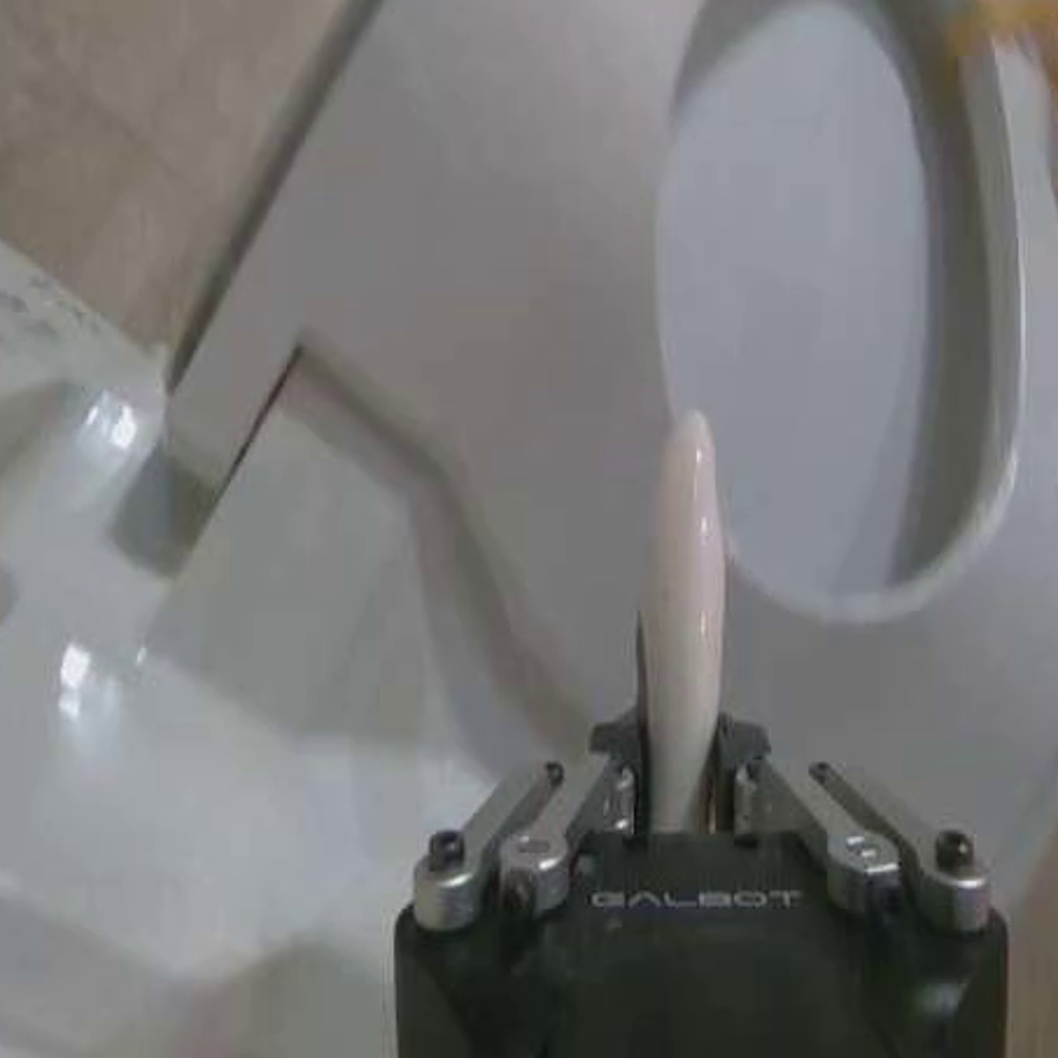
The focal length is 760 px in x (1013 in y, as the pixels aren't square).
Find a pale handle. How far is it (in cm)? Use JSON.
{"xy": [681, 616], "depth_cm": 18.9}
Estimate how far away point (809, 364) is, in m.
0.38
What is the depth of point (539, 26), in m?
0.24
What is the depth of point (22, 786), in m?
0.18
